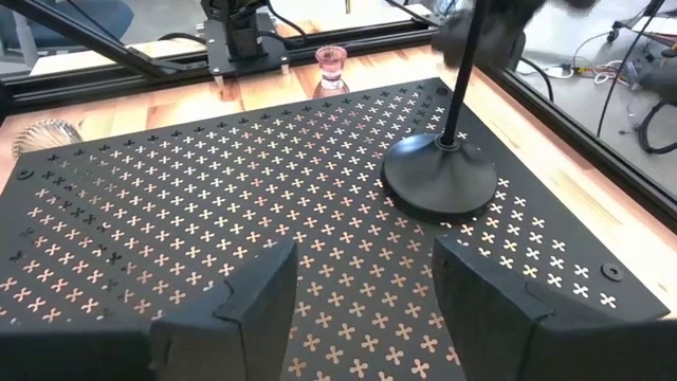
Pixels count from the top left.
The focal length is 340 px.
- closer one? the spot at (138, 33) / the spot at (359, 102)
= spot at (359, 102)
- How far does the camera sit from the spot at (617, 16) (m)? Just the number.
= 2.669
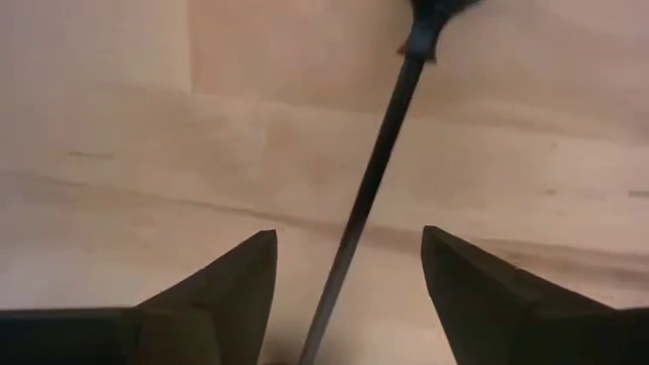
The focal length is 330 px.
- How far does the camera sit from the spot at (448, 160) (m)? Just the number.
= 0.122
